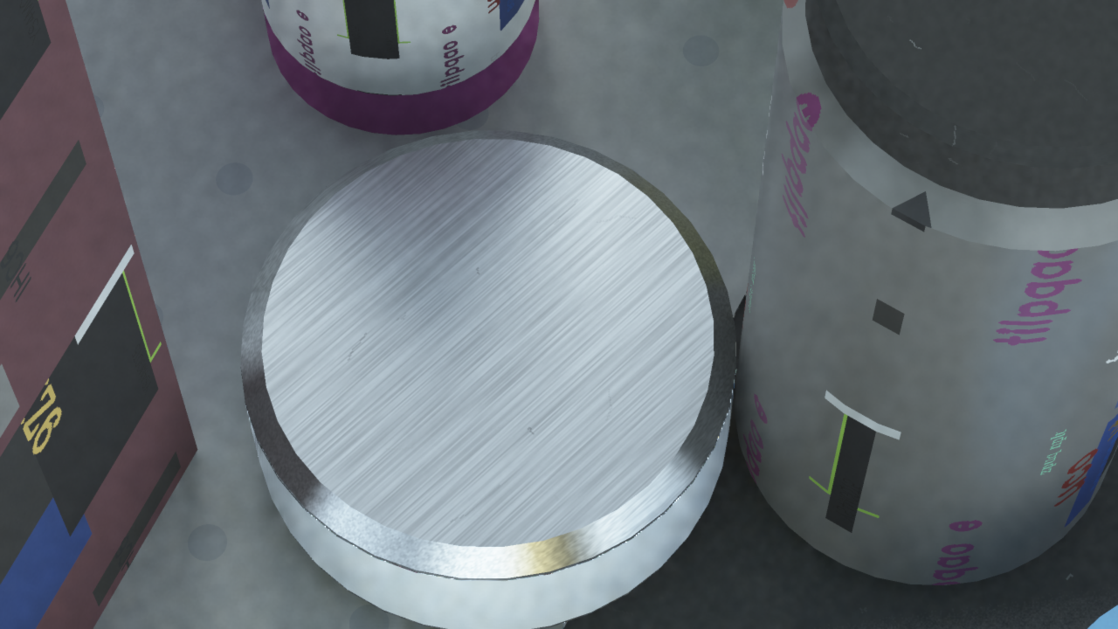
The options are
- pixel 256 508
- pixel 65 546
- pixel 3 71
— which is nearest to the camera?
pixel 3 71

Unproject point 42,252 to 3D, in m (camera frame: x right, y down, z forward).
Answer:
(-0.074, -0.009, 0.408)

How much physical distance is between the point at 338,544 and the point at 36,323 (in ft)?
0.272

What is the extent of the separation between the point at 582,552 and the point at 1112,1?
142 millimetres

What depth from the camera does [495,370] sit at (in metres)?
0.485

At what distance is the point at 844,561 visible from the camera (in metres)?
0.500

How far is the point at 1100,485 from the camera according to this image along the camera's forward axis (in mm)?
504

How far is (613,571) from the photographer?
48.6 centimetres

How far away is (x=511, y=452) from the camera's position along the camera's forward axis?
478 millimetres

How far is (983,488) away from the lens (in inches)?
18.15

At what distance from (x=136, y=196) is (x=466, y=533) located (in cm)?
11.0

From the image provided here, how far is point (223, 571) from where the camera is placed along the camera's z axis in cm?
50.6

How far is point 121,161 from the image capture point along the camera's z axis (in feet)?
1.780

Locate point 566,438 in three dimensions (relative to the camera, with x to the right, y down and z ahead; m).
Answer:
(0.001, 0.021, 0.479)

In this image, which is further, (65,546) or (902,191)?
(65,546)

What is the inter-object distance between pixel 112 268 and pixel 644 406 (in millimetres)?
96

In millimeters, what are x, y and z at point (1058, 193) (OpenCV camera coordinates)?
(66, -16, 377)

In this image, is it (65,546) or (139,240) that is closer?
(65,546)

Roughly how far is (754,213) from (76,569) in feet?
0.474

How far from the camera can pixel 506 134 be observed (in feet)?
1.664

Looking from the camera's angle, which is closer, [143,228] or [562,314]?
[562,314]

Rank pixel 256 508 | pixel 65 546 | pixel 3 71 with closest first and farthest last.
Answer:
pixel 3 71 → pixel 65 546 → pixel 256 508

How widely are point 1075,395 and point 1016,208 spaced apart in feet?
0.194
